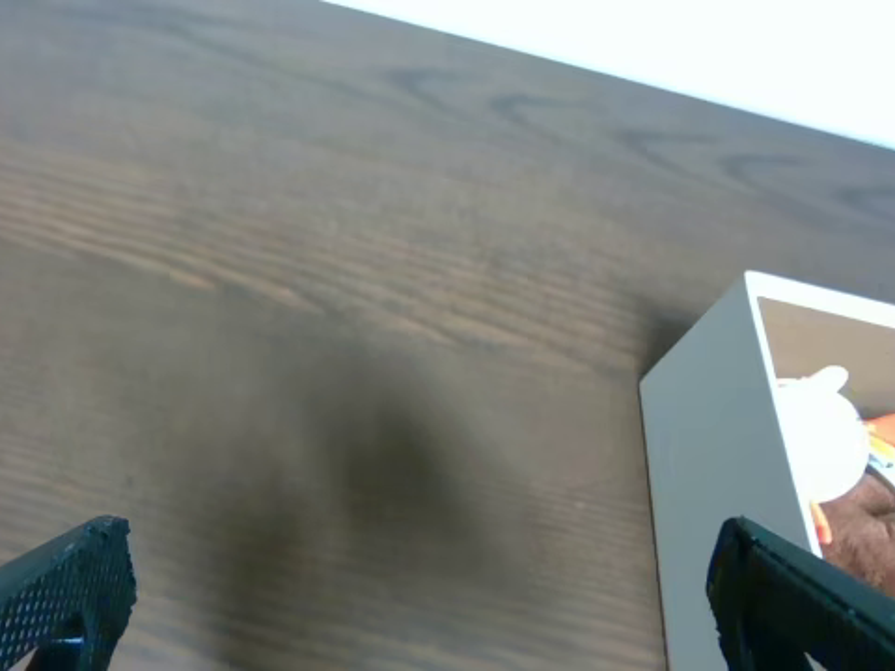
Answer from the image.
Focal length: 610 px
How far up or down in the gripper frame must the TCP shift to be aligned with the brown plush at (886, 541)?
4.0 in down.
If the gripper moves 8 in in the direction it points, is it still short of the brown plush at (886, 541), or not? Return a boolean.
False
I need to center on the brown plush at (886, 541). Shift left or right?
Right.
